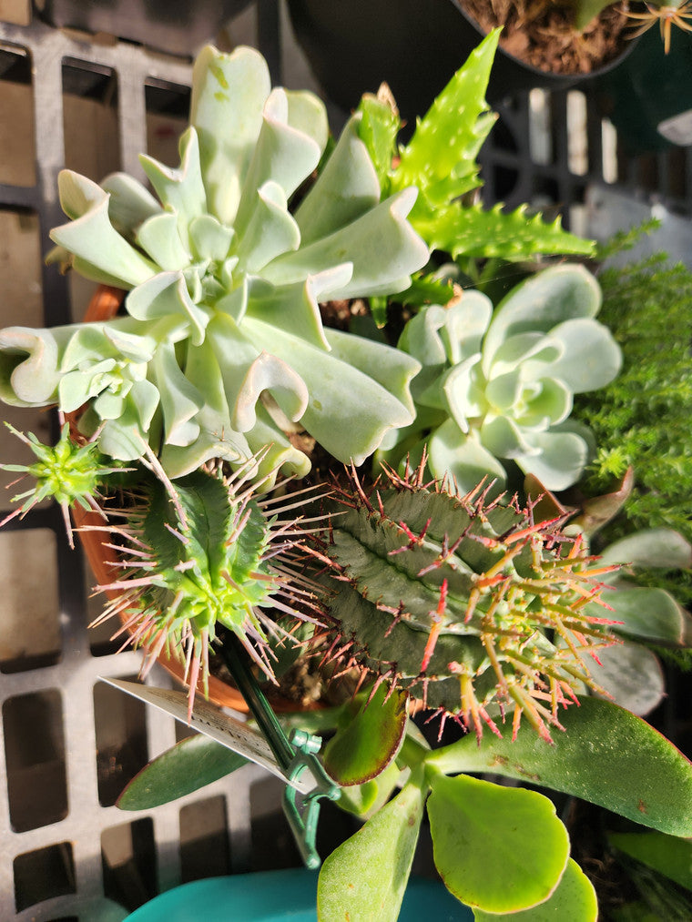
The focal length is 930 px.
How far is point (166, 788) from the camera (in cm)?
25.1
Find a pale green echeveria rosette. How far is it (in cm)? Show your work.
Location: (506, 380)
Edge pixels: (429, 466), (597, 283)
Span in the image = sqrt((597 - 429)^2 + (466 - 283)^2) = 248 px
Physical span: about 7.7 cm
Depth = focal length * physical span / span in the image = 930 * 7.7 / 248 = 28.9 cm
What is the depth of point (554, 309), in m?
0.292
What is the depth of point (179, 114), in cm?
31.0
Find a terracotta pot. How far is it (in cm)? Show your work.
Location: (109, 558)
Edge pixels: (86, 310), (223, 705)
Span in the image = sqrt((223 - 86)^2 + (705 - 310)^2) = 418 px
Physical span: about 11.9 cm
Depth = focal length * physical span / span in the image = 930 * 11.9 / 418 = 26.5 cm
